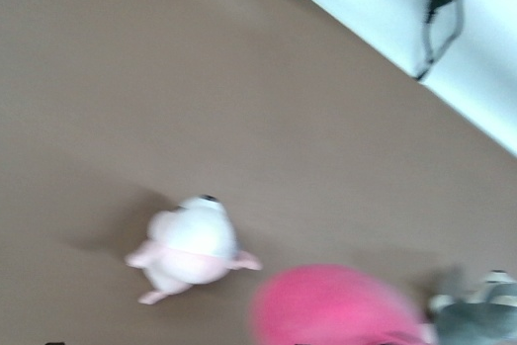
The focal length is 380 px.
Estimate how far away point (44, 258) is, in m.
0.551
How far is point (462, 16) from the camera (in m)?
0.683
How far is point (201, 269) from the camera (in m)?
0.453
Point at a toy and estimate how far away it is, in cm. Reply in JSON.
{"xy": [191, 249], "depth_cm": 44.8}
